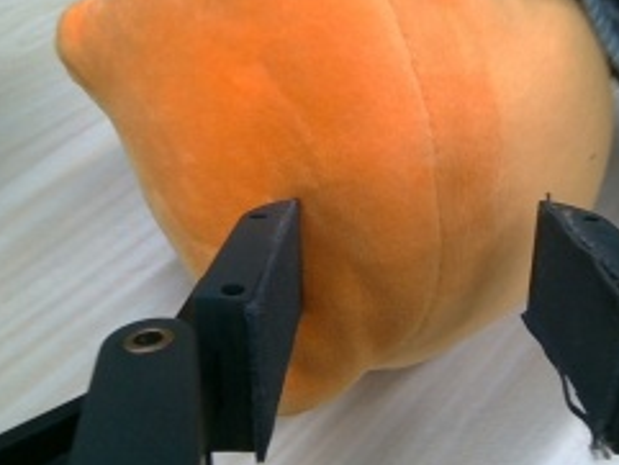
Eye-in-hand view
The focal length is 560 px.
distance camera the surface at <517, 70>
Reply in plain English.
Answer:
0.093 m.
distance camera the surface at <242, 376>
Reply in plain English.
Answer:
0.073 m.
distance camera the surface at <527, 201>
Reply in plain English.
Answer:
0.099 m.
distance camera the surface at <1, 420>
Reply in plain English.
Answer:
0.165 m.
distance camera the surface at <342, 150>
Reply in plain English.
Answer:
0.088 m.
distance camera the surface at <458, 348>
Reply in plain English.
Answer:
0.173 m.
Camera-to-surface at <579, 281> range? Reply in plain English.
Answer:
0.077 m.
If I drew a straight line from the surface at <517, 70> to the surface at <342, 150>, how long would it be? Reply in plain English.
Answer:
I'd say 0.034 m.
